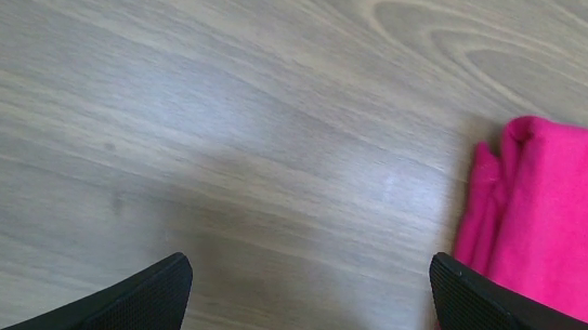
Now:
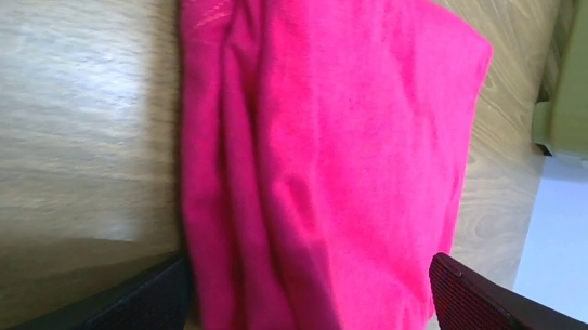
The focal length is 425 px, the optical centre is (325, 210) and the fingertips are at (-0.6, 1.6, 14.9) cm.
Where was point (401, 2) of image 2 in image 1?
out of view
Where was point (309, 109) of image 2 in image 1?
[528, 240]
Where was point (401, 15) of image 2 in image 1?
out of view
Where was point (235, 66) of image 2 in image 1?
[492, 208]
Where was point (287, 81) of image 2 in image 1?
[517, 222]
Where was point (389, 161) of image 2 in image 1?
out of view
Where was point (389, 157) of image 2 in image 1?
out of view
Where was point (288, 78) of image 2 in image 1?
[518, 220]
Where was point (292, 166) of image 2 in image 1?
[511, 272]
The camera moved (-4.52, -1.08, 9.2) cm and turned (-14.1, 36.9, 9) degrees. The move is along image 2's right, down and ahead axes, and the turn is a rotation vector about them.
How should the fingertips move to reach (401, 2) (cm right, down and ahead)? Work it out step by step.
In image 1: out of view, so can't triangulate
Depth ≈ 19.3 cm
Right of the camera = (x - centre x) * depth / focal length = (401 - 325) * 19.3 / 425 = 3.5 cm
Down from the camera = (y - centre y) * depth / focal length = (2 - 210) * 19.3 / 425 = -9.4 cm
Offset = (right, down, depth) - fingertips = (3.5, -9.4, 19.3) - (-0.6, 1.6, 14.9) = (4.1, -11.0, 4.4) cm
Would closing now pinch that exact spot? no
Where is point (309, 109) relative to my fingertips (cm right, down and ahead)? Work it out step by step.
In image 1: (528, 240)
Lens distortion: small
With the camera's turn undone = (528, 240) rotated by (14.1, -36.9, -9) degrees = (234, 124)
Disparity in x = 234 - 309 = -75 px
Pixels from centre = 234 - 325 = -91 px
Depth = (focal length * move right - pixels from centre * move ahead) / disparity = (425 * (-4.52) - (-91) * 9.2) / (-75) = (-1921 - (-837.2)) / (-75) = -1083.8 / (-75) = 14.5 cm
Right of the camera = (x - centre x) * depth / focal length = (309 - 325) * 14.5 / 425 = -0.5 cm
Down from the camera = (y - centre y) * depth / focal length = (109 - 210) * 14.5 / 425 = -3.4 cm
Offset = (right, down, depth) - fingertips = (-0.5, -3.4, 14.5) - (-0.6, 1.6, 14.9) = (0.1, -5.0, -0.4) cm
Would closing now pinch that exact spot? no
